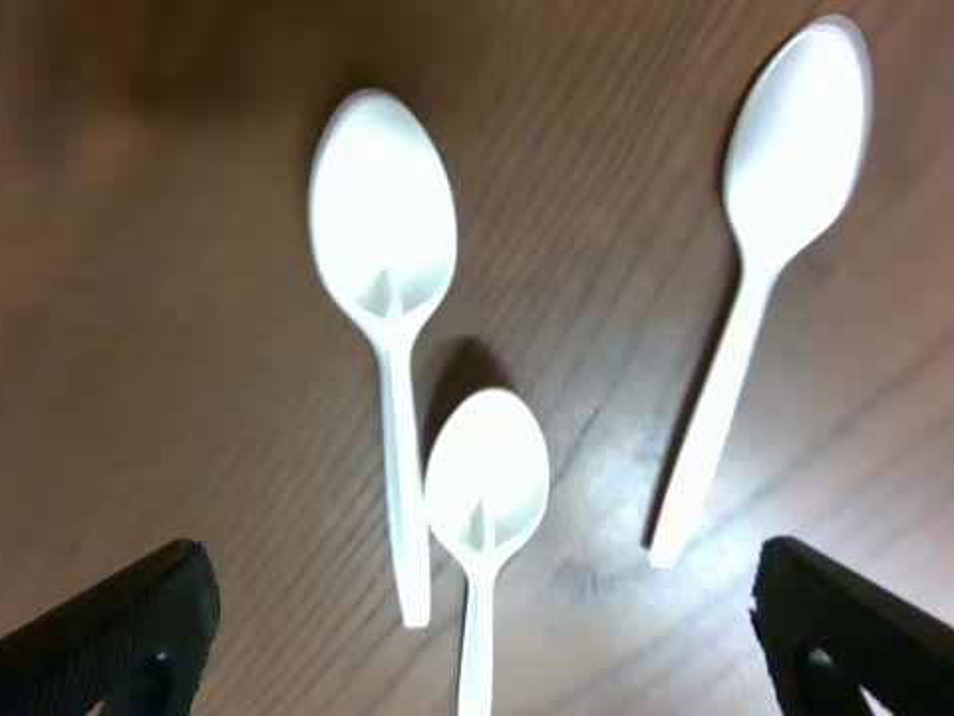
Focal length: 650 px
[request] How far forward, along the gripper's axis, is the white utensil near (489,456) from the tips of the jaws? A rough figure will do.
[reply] Approx. 4 inches.
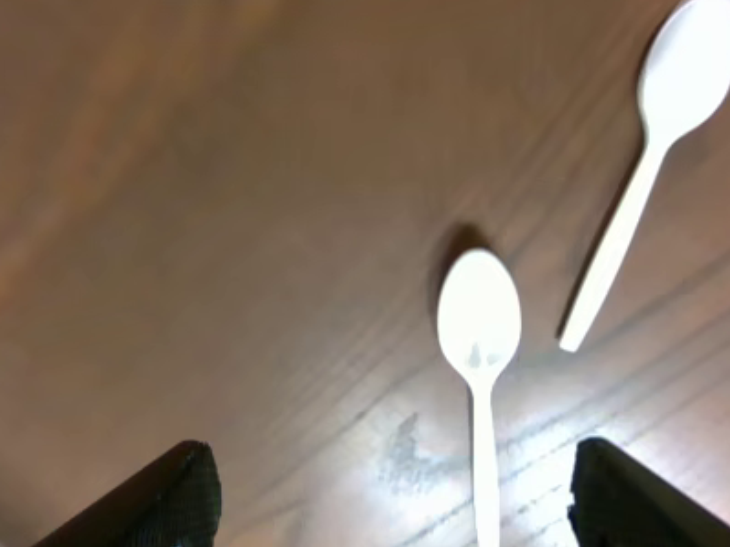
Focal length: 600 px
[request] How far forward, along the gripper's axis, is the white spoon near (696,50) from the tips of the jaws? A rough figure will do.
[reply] Approx. 8 inches.
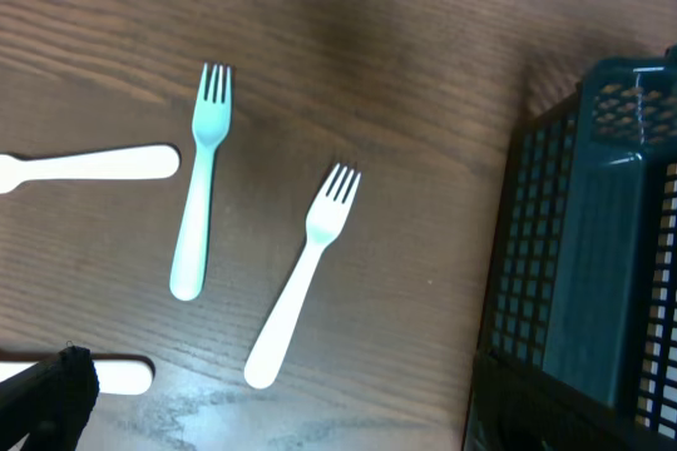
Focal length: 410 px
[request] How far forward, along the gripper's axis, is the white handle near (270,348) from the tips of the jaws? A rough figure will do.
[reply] Approx. 6 inches.
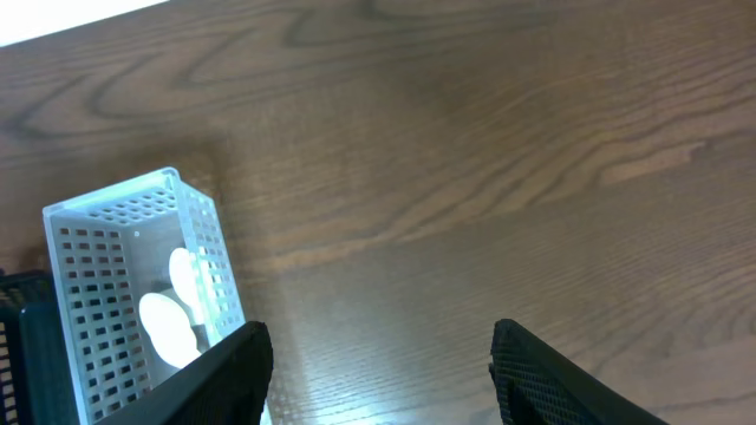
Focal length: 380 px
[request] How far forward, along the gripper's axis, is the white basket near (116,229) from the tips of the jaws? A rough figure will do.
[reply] Approx. 11 inches.
